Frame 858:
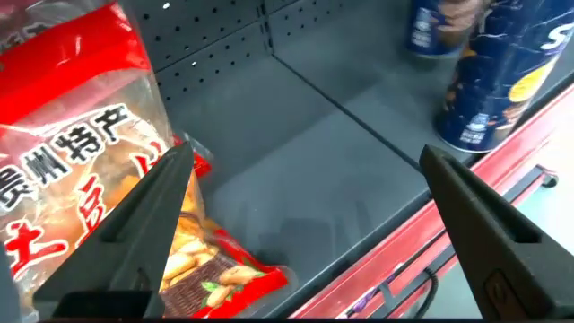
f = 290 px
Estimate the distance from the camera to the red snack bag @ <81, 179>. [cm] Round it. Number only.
21
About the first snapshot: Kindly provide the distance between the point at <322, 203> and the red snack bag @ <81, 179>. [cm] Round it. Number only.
19
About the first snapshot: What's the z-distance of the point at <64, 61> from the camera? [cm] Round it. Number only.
22
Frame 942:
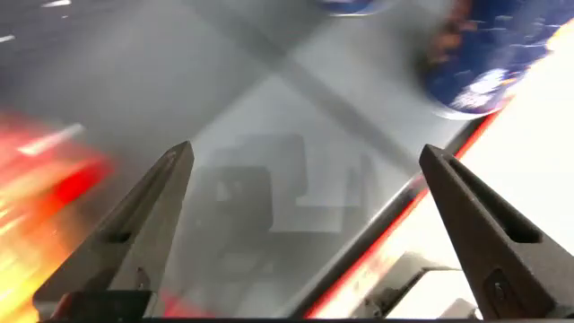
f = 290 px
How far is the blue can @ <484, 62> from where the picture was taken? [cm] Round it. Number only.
17
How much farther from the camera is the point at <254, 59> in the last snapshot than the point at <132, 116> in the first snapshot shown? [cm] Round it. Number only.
3
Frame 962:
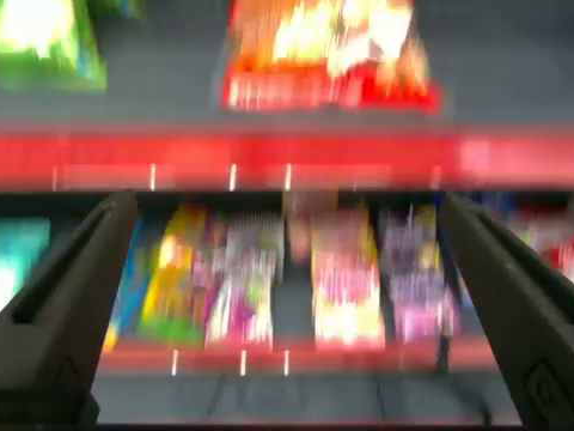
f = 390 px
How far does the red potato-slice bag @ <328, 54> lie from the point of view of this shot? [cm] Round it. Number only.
30
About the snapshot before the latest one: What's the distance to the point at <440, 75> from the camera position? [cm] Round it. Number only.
20
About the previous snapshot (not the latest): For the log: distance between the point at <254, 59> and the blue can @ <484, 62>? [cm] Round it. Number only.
16
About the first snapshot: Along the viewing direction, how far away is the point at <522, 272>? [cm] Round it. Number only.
7
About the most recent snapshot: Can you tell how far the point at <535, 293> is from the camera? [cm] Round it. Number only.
9
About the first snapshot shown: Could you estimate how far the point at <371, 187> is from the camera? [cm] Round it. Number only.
28
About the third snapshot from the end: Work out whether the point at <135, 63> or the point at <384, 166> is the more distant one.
point at <384, 166>
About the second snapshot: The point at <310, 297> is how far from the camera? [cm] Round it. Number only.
18
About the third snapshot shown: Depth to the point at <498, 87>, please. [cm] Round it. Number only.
35
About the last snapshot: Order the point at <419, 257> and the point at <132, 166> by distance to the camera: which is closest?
point at <132, 166>
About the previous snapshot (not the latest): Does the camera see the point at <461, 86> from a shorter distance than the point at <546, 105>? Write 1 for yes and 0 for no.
1
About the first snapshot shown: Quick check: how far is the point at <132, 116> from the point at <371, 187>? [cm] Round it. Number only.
21
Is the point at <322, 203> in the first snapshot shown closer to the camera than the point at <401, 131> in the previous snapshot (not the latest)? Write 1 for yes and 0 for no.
0
